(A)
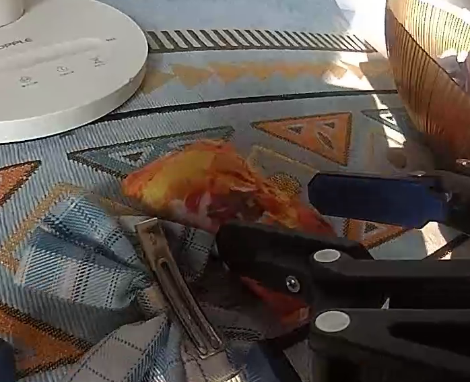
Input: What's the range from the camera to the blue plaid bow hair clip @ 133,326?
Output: 4.5 in
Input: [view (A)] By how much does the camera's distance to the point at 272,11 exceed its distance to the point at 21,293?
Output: 9.1 in
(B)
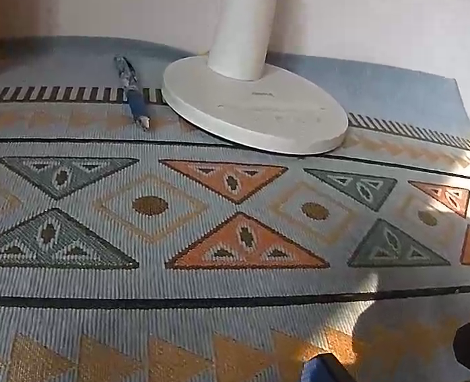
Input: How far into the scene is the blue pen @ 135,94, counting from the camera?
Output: 12.0 in
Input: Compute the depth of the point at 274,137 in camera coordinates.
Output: 11.0 in
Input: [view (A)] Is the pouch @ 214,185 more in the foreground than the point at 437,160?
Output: Yep
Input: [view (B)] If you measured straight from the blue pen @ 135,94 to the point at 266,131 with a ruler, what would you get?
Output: 4.1 in
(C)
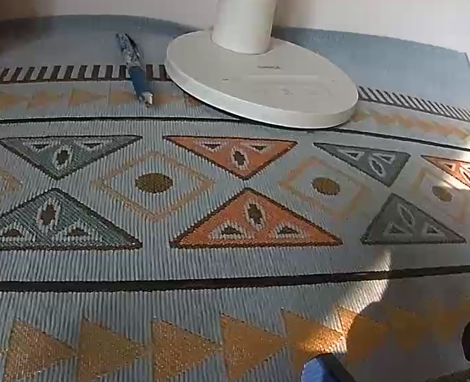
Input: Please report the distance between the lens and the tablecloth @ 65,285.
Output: 5.9 in
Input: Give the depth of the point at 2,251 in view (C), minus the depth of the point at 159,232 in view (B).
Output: -1.9 in
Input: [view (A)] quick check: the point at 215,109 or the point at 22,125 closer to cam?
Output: The point at 22,125
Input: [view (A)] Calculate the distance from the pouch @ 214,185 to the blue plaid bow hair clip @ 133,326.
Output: 2.4 in
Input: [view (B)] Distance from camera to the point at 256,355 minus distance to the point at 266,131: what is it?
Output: -4.8 in
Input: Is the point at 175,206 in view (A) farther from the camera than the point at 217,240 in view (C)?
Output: Nope
